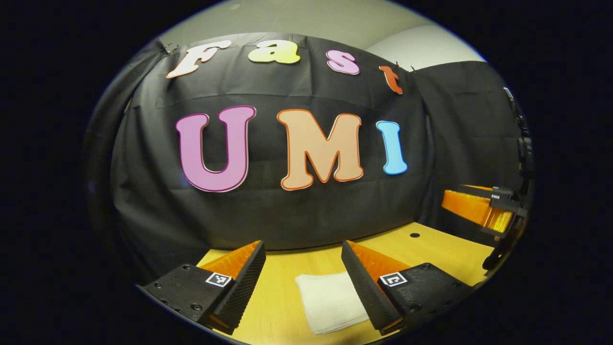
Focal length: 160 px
Prompt: Report the depth value at pixel [210, 209].
a. 0.760 m
b. 0.463 m
Response: b. 0.463 m

Prompt: Distance of pixel [278, 128] from camera < 0.2 m?
a. Yes
b. No
Response: b. No

Prompt: Need depth of pixel [428, 159] from the camera.
a. 1.389 m
b. 0.688 m
Response: b. 0.688 m

Prompt: Estimate how far pixel [207, 80] lies from pixel [288, 244] in the physical scene.
a. 0.383 m
b. 0.839 m
Response: b. 0.839 m

